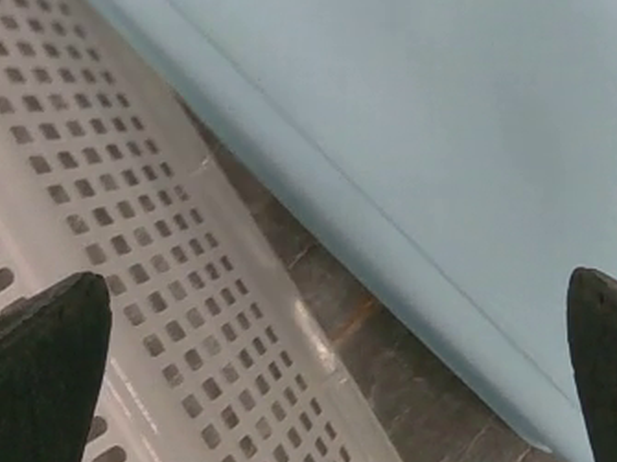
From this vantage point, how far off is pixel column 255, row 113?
9.0 inches

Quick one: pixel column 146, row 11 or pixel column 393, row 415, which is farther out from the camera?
pixel column 393, row 415

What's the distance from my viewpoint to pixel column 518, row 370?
8.9 inches

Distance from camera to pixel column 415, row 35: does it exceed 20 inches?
no

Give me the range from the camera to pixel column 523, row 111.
8.7 inches

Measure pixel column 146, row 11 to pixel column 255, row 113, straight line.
1.7 inches

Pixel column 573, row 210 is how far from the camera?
8.7 inches

